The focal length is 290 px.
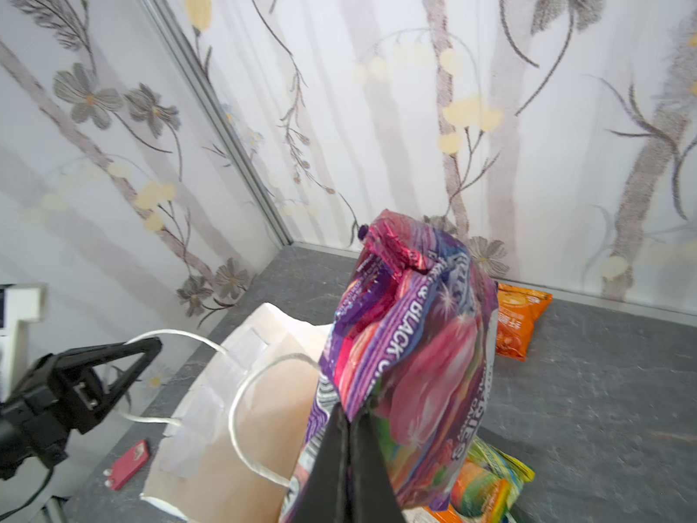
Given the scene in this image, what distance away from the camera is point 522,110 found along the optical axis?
419 mm

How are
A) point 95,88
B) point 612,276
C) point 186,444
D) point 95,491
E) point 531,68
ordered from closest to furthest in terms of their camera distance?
1. point 186,444
2. point 531,68
3. point 612,276
4. point 95,88
5. point 95,491

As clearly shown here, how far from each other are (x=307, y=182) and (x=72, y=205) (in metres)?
0.47

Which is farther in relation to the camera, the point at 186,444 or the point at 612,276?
the point at 612,276

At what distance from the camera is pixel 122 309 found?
64.5cm

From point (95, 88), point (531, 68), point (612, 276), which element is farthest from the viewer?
point (95, 88)

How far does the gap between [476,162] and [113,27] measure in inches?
28.12

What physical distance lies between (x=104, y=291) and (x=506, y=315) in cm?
78.4

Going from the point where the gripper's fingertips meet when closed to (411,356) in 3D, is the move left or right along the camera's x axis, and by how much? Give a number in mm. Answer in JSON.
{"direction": "right", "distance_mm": 20}

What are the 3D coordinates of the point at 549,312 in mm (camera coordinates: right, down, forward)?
(358, 84, 529)

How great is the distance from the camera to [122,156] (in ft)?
1.96

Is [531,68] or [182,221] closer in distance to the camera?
[531,68]

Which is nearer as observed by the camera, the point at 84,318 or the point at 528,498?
the point at 528,498

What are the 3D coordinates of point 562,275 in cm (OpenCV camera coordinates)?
(40.1, 2.4, 55.5)

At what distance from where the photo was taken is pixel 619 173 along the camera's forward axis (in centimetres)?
40.9

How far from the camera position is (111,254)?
2.007 ft

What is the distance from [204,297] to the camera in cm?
79.5

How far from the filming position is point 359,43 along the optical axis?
46.7 centimetres

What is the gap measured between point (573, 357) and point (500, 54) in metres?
0.44

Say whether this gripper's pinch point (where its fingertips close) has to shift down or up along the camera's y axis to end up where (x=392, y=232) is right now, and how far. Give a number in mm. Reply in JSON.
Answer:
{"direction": "up", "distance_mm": 57}

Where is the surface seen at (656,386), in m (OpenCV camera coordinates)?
(0.426, 0.162, 0.414)

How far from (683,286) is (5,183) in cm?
109.3

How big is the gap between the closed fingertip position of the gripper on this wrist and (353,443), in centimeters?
1.9

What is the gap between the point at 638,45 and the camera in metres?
0.32

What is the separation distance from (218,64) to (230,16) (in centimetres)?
11.1

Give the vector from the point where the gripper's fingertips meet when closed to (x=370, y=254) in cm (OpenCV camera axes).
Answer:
(0.9, -5.0, 0.8)

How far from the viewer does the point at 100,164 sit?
57.2 cm
